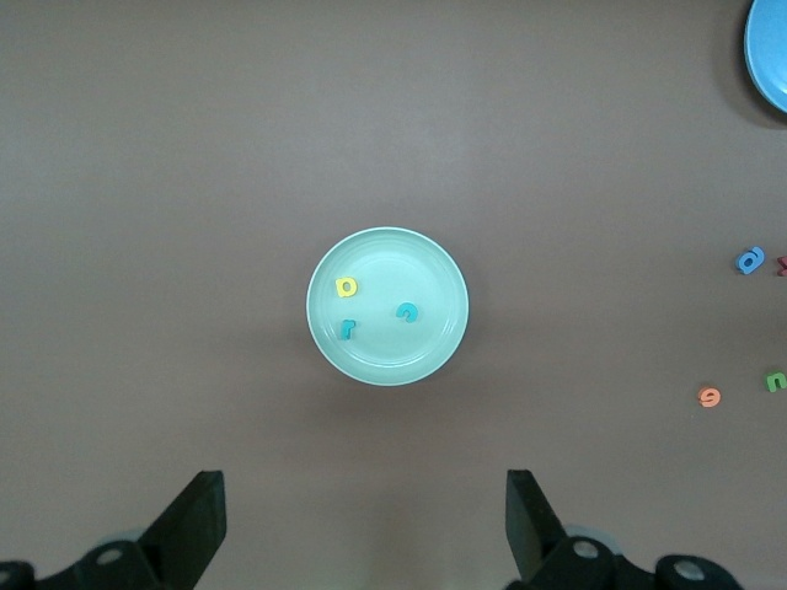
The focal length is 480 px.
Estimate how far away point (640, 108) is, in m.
0.567
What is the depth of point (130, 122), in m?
0.569
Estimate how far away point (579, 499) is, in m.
0.651
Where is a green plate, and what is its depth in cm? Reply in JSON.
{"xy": [386, 325], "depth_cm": 60.6}
